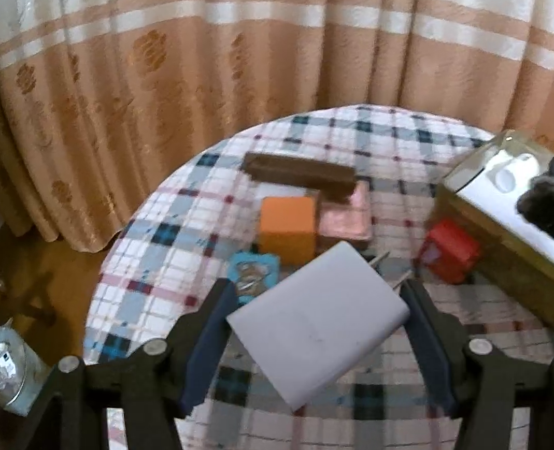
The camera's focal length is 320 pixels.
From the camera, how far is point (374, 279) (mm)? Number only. 104
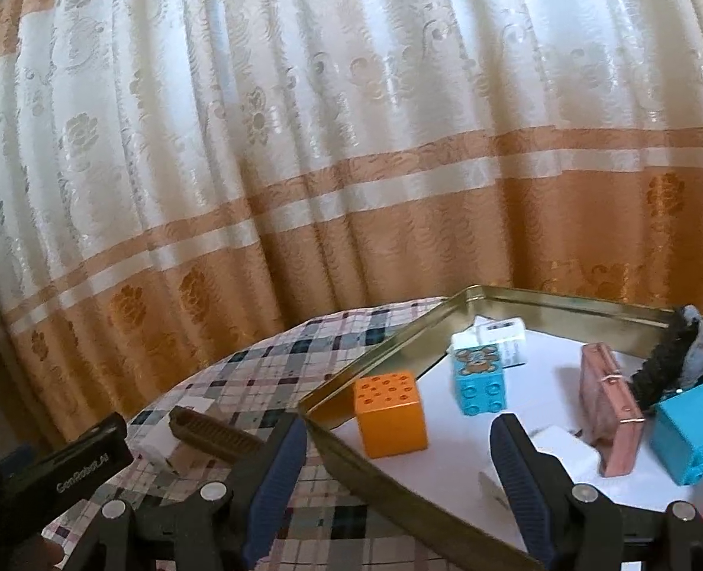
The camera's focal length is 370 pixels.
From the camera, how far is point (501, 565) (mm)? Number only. 98
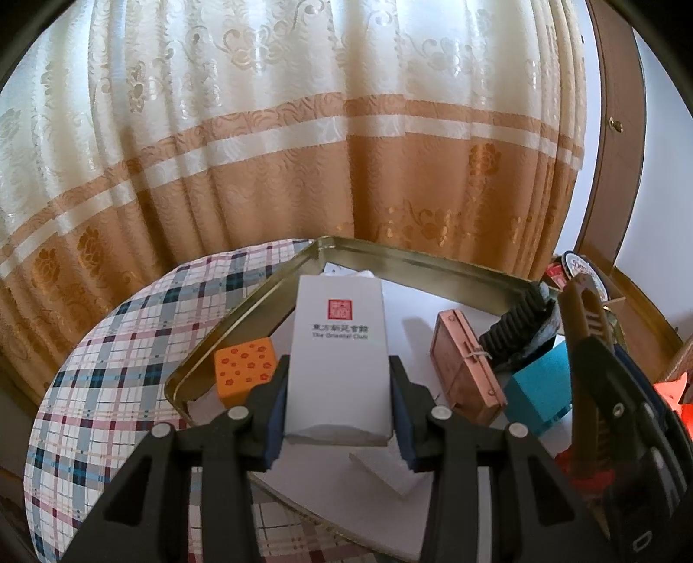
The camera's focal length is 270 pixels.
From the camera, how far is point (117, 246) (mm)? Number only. 363
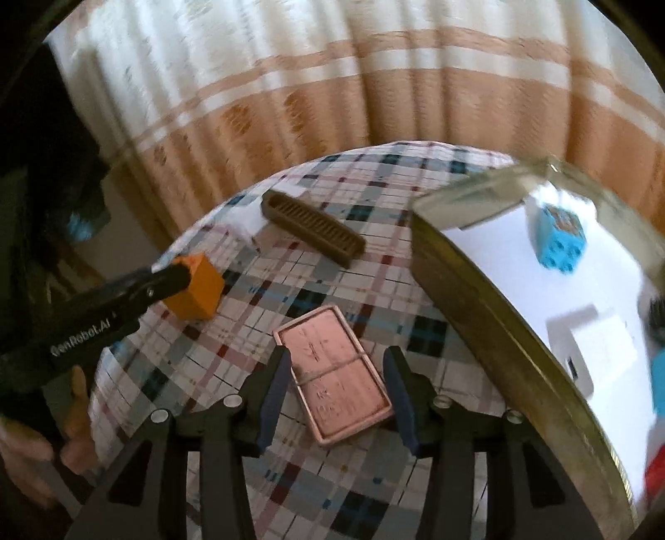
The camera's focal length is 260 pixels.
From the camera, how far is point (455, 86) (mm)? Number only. 240
